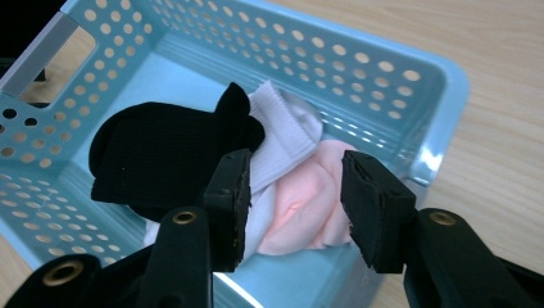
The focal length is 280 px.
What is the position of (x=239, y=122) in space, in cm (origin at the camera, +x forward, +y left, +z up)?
(19.7, 2.3, 2.2)

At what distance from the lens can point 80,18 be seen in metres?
0.23

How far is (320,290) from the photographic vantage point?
19.3 centimetres

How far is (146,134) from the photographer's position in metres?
0.24

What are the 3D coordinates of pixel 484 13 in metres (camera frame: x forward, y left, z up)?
(0.231, -0.178, 0.117)

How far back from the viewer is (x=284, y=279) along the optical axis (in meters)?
0.20

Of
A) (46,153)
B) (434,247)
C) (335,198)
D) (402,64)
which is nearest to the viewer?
(434,247)

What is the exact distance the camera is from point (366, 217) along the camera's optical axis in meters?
0.08

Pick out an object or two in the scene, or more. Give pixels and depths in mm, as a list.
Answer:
- white cloth (286, 136): 205 mm
- black cloth (167, 154): 222 mm
- pink cloth (308, 207): 194 mm

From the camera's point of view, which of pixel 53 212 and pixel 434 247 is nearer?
pixel 434 247

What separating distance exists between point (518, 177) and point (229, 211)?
216 millimetres

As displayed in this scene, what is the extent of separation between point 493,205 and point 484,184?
0.050 feet

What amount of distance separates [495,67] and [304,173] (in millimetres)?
172

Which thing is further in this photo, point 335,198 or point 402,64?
point 335,198

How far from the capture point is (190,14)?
9.45 inches

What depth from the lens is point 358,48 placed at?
16.1 centimetres

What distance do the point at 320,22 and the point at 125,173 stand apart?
0.623 feet

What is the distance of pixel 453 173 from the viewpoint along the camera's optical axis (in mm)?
200
